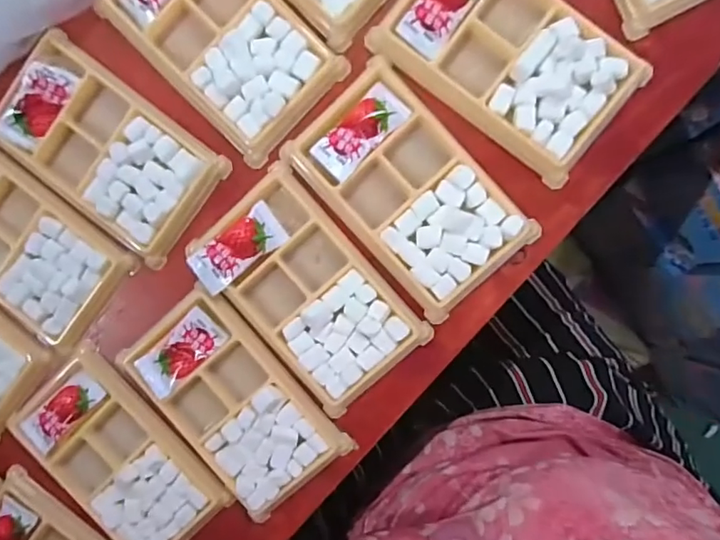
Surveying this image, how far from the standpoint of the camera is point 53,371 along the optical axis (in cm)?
31.2

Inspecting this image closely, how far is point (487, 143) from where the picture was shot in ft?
1.045

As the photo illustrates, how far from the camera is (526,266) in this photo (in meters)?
0.320

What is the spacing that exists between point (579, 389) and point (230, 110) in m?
0.358

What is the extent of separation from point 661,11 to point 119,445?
406 mm

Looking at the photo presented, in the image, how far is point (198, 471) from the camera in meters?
0.306

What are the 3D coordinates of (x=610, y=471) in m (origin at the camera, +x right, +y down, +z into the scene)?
(0.154, 0.126, 0.330)

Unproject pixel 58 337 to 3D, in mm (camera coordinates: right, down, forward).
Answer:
(-191, 42, 308)

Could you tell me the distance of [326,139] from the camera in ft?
1.015

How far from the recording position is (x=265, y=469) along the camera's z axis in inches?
12.01

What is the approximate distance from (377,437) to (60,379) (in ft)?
0.674

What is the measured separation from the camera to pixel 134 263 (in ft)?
1.039

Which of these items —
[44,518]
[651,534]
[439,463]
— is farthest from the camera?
[439,463]

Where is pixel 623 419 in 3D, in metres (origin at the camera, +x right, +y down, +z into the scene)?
(0.216, 0.126, 0.445)

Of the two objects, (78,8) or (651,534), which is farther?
(78,8)

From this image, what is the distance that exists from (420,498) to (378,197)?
9.24 inches

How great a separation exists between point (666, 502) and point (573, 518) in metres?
0.066

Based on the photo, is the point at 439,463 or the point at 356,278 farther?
the point at 439,463

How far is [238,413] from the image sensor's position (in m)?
0.305

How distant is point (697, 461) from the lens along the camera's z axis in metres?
0.951

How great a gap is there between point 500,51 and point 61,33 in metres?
0.260

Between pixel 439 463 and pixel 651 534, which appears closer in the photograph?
pixel 651 534

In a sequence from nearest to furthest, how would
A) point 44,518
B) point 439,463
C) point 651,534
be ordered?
1. point 651,534
2. point 44,518
3. point 439,463
